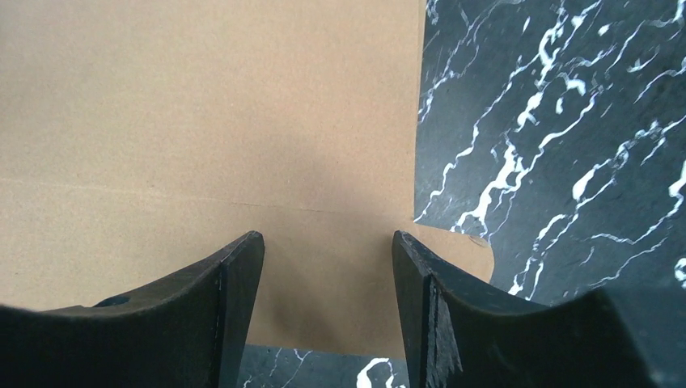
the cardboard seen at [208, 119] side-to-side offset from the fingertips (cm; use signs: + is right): -6.2
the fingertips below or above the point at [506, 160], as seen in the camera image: below
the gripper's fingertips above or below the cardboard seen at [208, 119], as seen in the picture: below
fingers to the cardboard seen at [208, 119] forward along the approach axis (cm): 6.7
